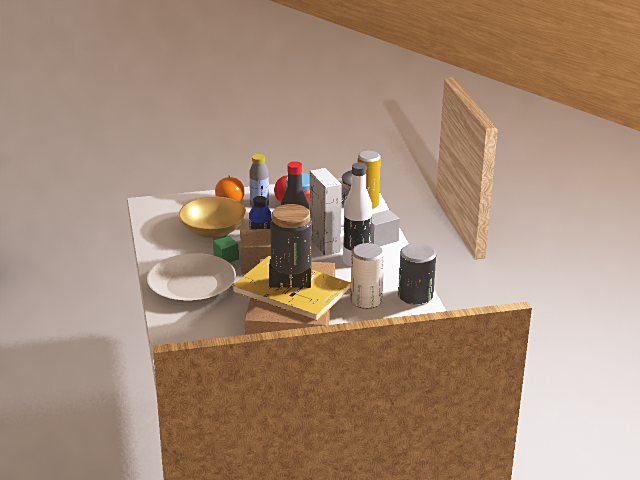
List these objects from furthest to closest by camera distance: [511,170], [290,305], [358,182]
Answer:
[511,170] → [358,182] → [290,305]

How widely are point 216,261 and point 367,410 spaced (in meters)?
0.66

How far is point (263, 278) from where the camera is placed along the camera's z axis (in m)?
2.33

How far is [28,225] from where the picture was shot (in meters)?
4.21

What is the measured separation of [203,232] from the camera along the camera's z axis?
255.2 centimetres

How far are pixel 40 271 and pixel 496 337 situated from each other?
237.3 centimetres

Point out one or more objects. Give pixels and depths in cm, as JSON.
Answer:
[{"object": "box", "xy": [254, 247], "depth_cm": 243.7}, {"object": "can", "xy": [367, 275], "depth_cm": 230.9}]

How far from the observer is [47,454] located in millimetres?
3125

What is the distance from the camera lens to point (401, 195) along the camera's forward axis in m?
4.43

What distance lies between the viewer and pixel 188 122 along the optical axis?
5000mm

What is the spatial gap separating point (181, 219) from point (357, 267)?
0.48m

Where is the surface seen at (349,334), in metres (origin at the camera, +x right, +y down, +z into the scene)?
(0.048, 0.152, 1.851)

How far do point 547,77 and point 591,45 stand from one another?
0.29m

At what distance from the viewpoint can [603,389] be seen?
11.130 ft

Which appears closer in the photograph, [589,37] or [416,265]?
[416,265]

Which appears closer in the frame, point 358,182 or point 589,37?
point 358,182

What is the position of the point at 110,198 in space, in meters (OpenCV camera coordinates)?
(-0.802, -0.159, 4.394)

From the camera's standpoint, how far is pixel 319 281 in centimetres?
231.7
